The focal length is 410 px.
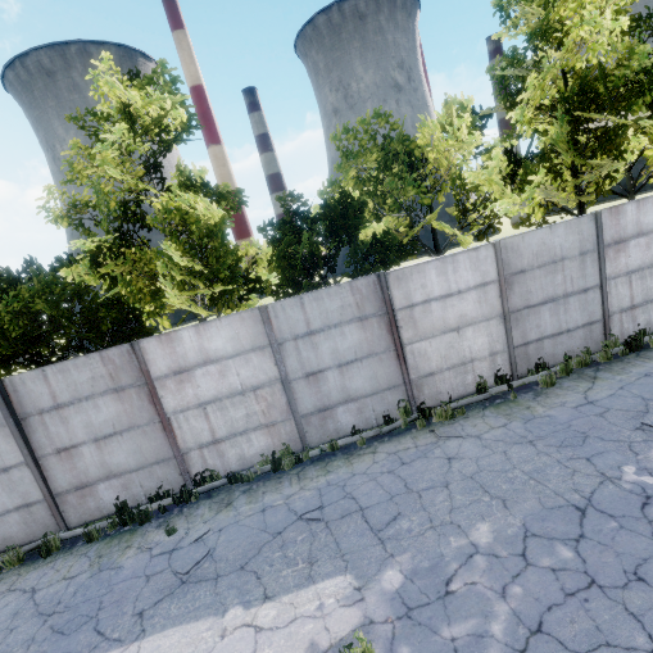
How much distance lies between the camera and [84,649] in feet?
19.1

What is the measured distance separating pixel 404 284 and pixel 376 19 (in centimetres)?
8159

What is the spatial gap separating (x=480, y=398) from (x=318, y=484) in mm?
4611

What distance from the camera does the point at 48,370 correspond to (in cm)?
923

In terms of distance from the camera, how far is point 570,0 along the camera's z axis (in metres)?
12.5

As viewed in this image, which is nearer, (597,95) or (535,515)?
(535,515)

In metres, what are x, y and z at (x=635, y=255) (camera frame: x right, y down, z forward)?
(8.32, -1.87, 10.76)

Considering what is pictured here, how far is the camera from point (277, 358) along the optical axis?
9754 mm

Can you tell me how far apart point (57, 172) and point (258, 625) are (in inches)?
3309

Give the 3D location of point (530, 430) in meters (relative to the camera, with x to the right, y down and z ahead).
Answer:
(4.21, 2.16, 8.10)

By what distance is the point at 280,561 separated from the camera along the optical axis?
643cm

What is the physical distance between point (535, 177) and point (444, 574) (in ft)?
40.7

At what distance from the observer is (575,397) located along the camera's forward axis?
892 cm

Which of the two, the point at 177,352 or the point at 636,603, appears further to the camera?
the point at 177,352

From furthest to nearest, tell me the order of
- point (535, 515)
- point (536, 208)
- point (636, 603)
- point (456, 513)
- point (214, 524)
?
point (536, 208)
point (214, 524)
point (456, 513)
point (535, 515)
point (636, 603)

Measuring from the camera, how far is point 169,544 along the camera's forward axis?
307 inches

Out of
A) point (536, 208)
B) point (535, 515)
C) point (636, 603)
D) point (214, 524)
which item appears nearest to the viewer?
point (636, 603)

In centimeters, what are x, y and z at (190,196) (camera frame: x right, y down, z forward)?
(-342, -324, 1088)

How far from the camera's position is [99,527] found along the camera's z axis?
348 inches

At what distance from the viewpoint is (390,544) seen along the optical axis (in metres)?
6.08

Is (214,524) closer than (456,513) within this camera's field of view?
No

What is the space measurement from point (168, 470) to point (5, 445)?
3.37 m

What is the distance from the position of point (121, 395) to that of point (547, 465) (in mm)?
8932
